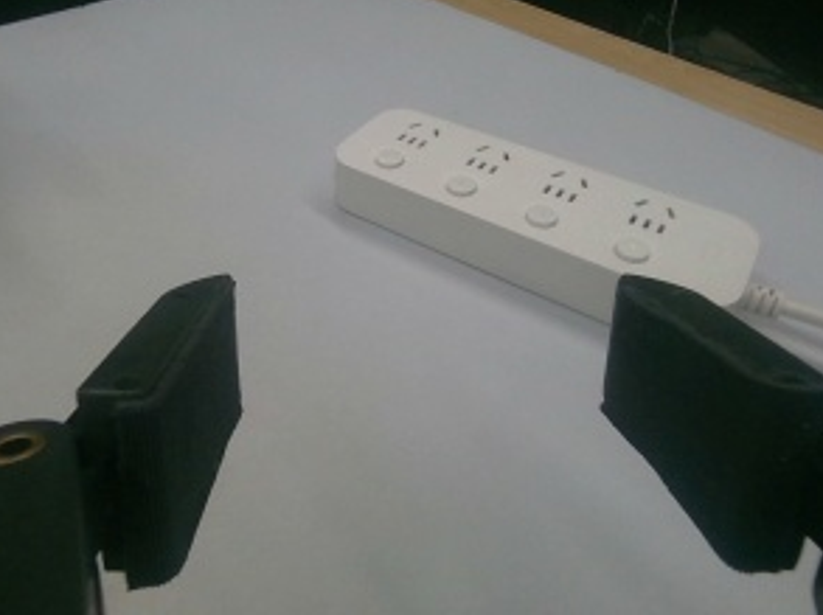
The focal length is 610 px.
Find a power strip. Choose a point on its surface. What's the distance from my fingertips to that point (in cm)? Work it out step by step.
Where the fingertips would meet: pixel (404, 313), depth: about 11.2 cm
Power strip: pixel (549, 223), depth: about 27.5 cm
Forward = object depth - fingertip depth = 27.5 - 11.2 = 16.3 cm
Right of the fingertips: about 7.8 cm
Down from the fingertips: about -3.1 cm
Straight-line distance = sqrt(forward^2 + right^2 + down^2) = sqrt(16.3^2 + 7.8^2 + (-3.1)^2) = 18.3 cm
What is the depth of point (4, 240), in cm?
31.9
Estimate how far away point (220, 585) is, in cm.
19.7
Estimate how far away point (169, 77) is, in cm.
45.1
